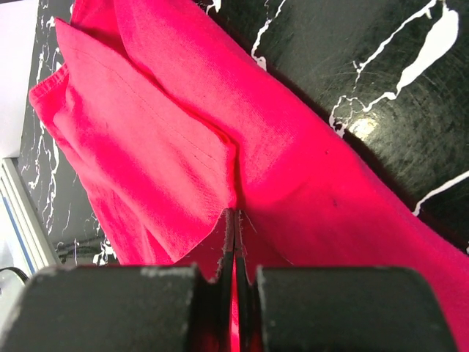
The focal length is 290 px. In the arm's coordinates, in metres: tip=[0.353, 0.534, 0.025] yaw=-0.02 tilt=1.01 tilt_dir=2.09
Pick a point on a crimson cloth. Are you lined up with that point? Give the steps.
Crimson cloth: pixel (176, 132)
Going straight down, the gripper lands at: (242, 214)
Error right in the image ≈ -0.034 m
Error up in the image ≈ 0.044 m
Image right, in the arm's axes = (cos(yaw), sin(yaw)) = (cos(-0.02), sin(-0.02)) = (1.000, -0.020)
Image up, in the arm's axes = (-sin(yaw), cos(yaw)) = (0.020, 1.000)
Move = error right × image right + error up × image up = -0.034 × (1.000, -0.020) + 0.044 × (0.020, 1.000) = (-0.033, 0.045) m
Target = tip + move = (0.353, 0.534) + (-0.033, 0.045) = (0.320, 0.579) m
Distance to move = √((-0.033)² + 0.045²) = 0.056 m
Lined up (within 0.02 m)? 0.056 ≥ 0.02, so no
